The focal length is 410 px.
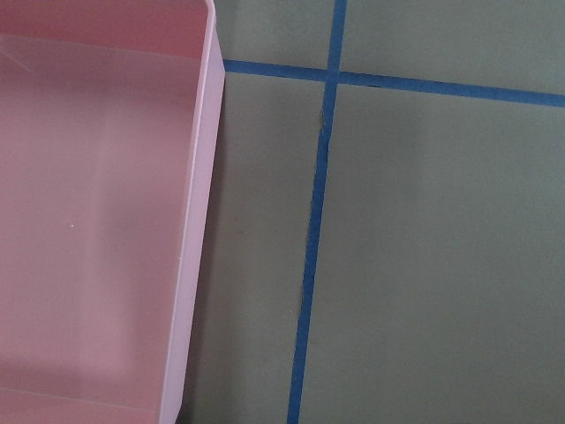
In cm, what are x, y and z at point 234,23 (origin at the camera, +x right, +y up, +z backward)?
(-4.2, 15.9, -34.6)

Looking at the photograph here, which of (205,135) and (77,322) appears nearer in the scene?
(205,135)

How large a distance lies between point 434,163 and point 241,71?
18.2 centimetres

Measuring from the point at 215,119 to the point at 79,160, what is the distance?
127mm

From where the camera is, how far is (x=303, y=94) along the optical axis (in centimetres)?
34.7

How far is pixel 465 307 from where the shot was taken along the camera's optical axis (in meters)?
0.35

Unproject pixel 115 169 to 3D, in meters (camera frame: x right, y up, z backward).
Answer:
(-0.144, 0.035, -0.349)

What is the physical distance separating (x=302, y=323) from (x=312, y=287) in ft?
0.11

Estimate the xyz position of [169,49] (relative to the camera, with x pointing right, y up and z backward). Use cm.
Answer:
(-9.3, 13.2, -33.6)

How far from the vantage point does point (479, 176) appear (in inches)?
13.63

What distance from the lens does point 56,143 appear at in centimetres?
34.9

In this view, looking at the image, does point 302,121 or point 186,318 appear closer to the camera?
point 186,318

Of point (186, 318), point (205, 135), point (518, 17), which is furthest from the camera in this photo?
point (518, 17)

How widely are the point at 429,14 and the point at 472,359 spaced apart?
0.29m

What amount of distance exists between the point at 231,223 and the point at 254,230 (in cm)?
2.1

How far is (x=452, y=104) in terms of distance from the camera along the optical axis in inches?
13.59

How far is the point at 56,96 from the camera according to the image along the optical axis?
348mm

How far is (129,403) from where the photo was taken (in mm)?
353

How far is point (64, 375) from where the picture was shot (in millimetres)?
353

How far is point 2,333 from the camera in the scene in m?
0.35

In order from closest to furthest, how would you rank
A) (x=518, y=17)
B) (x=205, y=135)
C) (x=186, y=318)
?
(x=205, y=135) → (x=186, y=318) → (x=518, y=17)

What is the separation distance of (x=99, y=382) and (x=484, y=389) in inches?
13.07

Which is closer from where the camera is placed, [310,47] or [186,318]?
[186,318]
